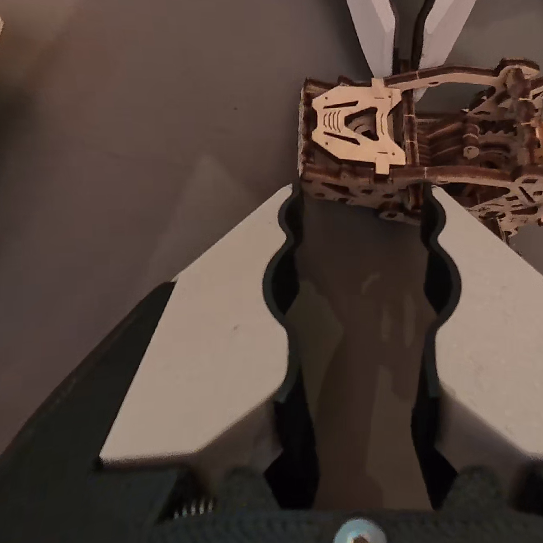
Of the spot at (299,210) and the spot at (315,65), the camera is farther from the spot at (315,65).
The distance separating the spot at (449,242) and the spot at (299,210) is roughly 0.04 m.
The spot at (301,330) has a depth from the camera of 0.15 m.
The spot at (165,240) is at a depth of 0.14 m.
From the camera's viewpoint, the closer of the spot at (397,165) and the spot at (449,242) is the spot at (449,242).
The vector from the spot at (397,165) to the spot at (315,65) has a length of 0.06 m.
